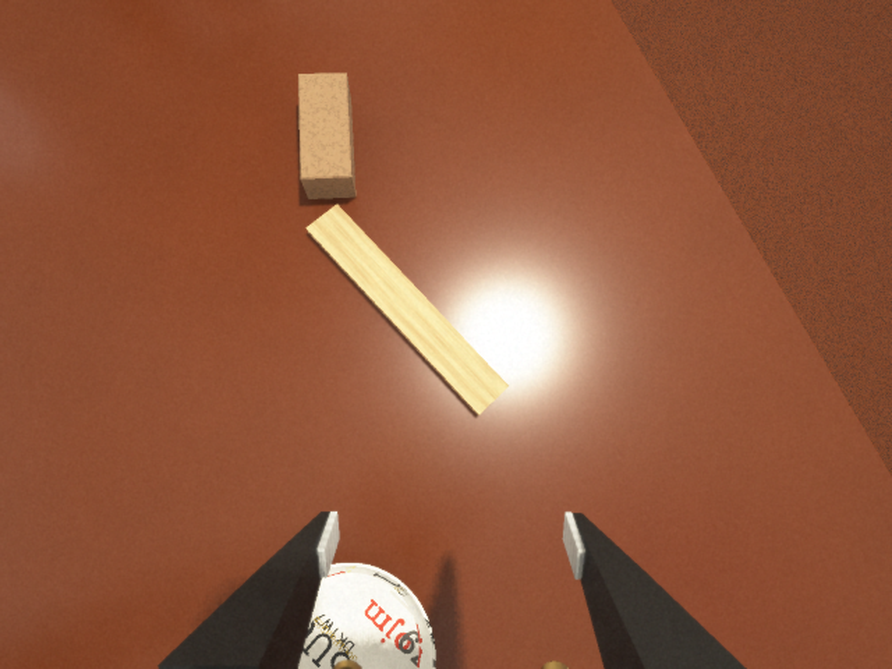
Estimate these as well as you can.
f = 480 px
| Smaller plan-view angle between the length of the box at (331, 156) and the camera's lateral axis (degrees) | 85 |
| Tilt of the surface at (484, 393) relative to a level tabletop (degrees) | 0 |
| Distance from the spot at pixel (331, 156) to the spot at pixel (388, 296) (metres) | 0.084 |
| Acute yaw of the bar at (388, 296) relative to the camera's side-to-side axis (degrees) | 47 |
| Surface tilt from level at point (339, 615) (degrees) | 0 |
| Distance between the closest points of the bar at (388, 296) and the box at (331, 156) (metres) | 0.007 |
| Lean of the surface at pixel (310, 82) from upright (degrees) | 90 |
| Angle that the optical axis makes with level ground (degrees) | 76 |
